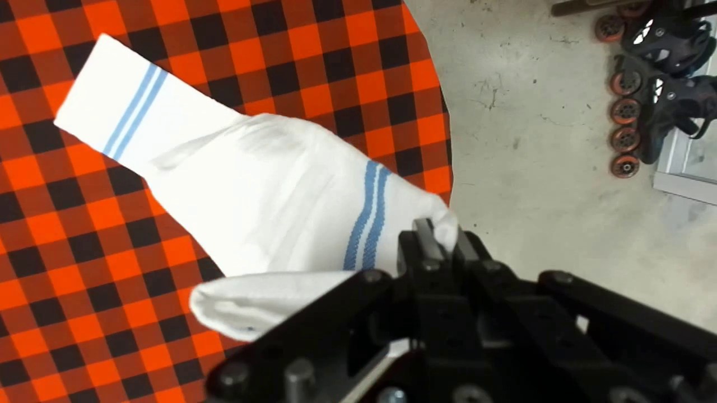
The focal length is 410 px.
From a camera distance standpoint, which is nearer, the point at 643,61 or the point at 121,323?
the point at 121,323

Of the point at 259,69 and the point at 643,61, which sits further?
the point at 643,61

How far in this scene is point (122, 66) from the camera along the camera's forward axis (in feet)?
1.73

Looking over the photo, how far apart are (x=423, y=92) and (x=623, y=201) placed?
4.352ft

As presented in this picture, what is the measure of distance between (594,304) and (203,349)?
64.7cm

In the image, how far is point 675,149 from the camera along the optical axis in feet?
4.97

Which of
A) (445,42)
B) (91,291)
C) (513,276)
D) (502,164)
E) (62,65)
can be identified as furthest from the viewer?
(502,164)

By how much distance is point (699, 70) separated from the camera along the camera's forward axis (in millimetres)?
1423

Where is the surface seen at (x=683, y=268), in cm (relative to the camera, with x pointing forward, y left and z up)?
(168.0, -132.9, -27.5)

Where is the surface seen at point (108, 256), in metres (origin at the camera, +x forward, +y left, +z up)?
(0.585, 0.354, -0.078)

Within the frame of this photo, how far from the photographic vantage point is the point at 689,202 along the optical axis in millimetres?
1592

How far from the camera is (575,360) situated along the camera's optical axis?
84 mm

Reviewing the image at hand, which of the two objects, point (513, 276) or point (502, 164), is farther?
point (502, 164)

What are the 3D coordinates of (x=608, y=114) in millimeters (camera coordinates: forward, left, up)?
(1448, -882, 306)

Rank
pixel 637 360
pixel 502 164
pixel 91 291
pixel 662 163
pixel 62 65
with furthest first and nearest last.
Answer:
pixel 662 163 → pixel 502 164 → pixel 91 291 → pixel 62 65 → pixel 637 360

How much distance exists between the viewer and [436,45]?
130.0 centimetres

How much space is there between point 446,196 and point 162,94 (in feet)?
1.41

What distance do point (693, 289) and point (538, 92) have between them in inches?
44.40

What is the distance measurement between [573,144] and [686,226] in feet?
2.08

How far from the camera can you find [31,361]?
607 millimetres

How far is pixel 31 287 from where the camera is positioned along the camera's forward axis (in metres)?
0.58

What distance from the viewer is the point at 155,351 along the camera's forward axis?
2.079 ft

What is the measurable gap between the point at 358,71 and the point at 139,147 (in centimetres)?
31.4
